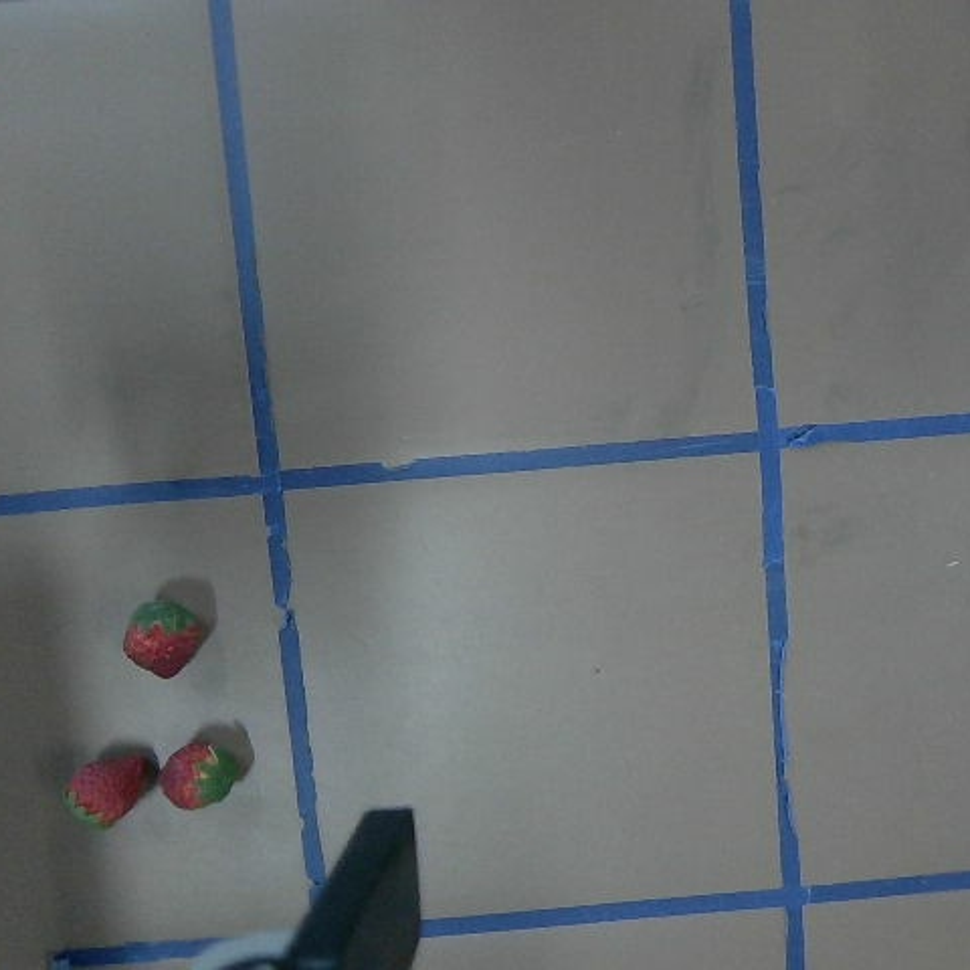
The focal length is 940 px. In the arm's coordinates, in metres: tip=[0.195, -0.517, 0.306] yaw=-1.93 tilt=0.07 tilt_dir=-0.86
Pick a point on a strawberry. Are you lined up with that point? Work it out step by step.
Strawberry: pixel (104, 789)
Where the gripper would land: (636, 579)
Error right in the picture ≈ -0.255 m
Error up in the picture ≈ -0.091 m
Picture right, in the arm's axes = (cos(yaw), sin(yaw)) = (cos(-1.93), sin(-1.93)) = (-0.352, -0.936)
Picture up, in the arm's axes = (-sin(yaw), cos(yaw)) = (0.936, -0.352)
Move = error right × picture right + error up × picture up = -0.255 × (-0.352, -0.936) + (-0.091) × (0.936, -0.352) = (0.005, 0.271) m
New position = tip + move = (0.195, -0.517) + (0.005, 0.271) = (0.200, -0.246) m
Distance to move = √(0.005² + 0.271²) = 0.271 m
Lined up (within 0.02 m)? 0.271 ≥ 0.02, so no
